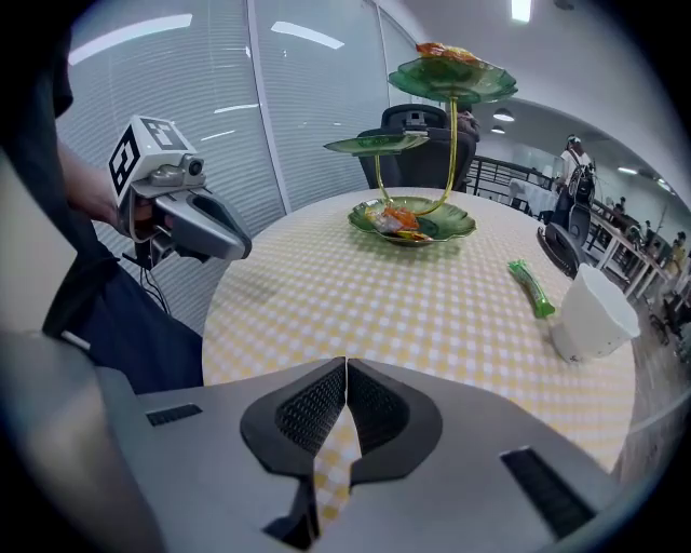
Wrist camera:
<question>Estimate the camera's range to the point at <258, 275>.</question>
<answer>27.8 centimeters</answer>
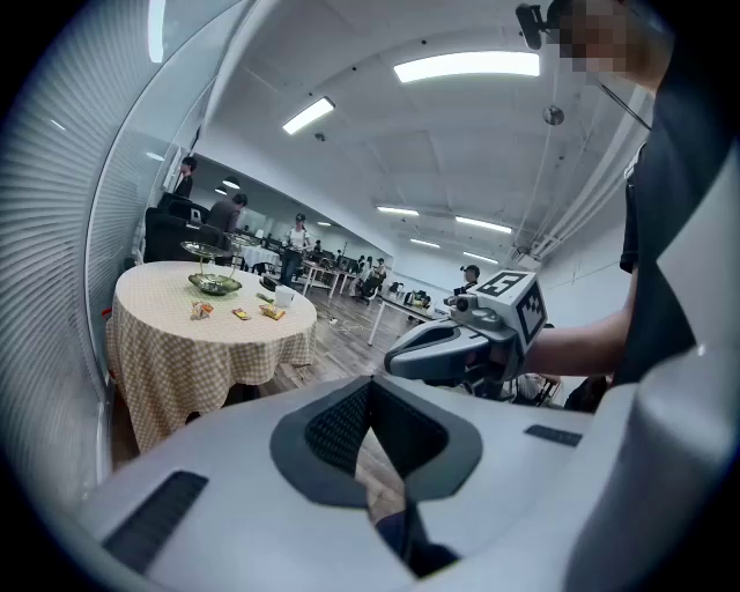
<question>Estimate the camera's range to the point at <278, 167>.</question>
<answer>332.0 centimeters</answer>
